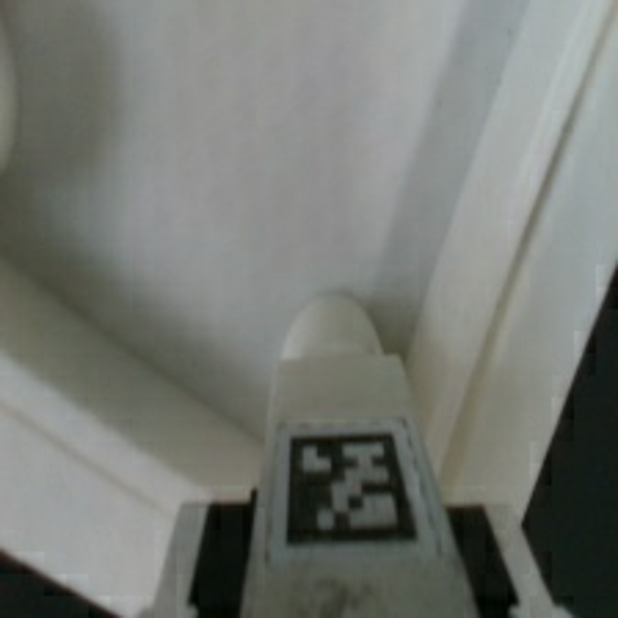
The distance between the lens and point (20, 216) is 12.4 centimeters.
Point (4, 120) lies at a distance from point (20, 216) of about 1.5 centimeters.
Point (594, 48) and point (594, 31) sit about 0.2 centimeters from each other.
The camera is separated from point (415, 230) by 12.9 centimeters.
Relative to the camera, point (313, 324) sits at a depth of 11.8 centimeters.
